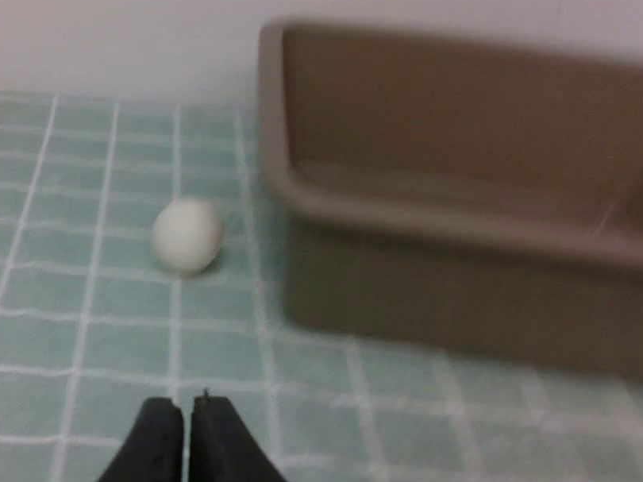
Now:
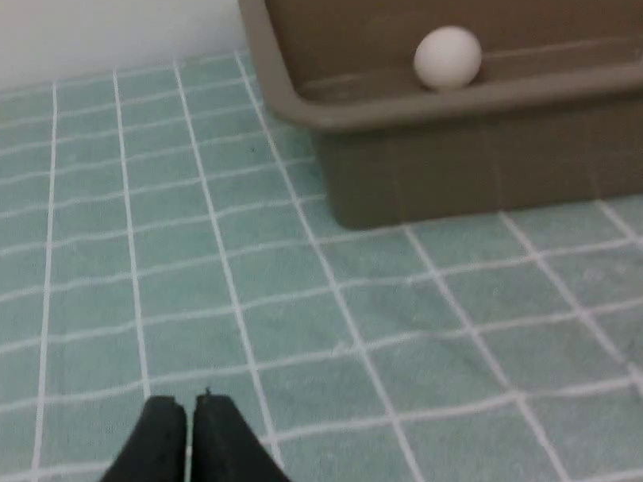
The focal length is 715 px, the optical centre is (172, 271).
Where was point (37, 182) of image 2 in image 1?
[14, 194]
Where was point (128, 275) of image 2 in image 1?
[78, 317]
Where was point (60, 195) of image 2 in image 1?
[33, 215]
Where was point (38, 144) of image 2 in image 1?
[24, 156]
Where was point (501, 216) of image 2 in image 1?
[440, 355]
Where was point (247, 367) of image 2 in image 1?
hidden
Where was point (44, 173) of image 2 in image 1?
[22, 187]
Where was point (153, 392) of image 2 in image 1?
[67, 450]
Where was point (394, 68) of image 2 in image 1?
[382, 171]
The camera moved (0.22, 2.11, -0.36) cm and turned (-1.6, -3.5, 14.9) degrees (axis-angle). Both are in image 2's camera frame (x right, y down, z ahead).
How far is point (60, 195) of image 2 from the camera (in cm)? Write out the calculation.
In image 1: (33, 215)
Lens distortion: small
Corrected for the turn = (33, 215) rotated by (1.6, 3.5, -14.9) degrees = (65, 228)
Parallax in y = 228 − 195 = 33 px
Pixels from centre = 228 − 271 = -43 px
Depth = (focal length × move down − pixels from centre × move ahead) / parallax = (715 × 2.11 − (-43) × (-0.36)) / 33 = (1508.65 − 15.48) / 33 = 1493.17 / 33 = 45.2 cm
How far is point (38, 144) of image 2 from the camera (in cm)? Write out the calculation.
In image 1: (24, 156)
Lens distortion: small
Corrected for the turn = (24, 156) rotated by (1.6, 3.5, -14.9) degrees = (41, 173)
Parallax in y = 173 − 144 = 29 px
Pixels from centre = 173 − 271 = -98 px
Depth = (focal length × move down − pixels from centre × move ahead) / parallax = (715 × 2.11 − (-98) × (-0.36)) / 29 = (1508.65 − 35.28) / 29 = 1473.37 / 29 = 50.8 cm
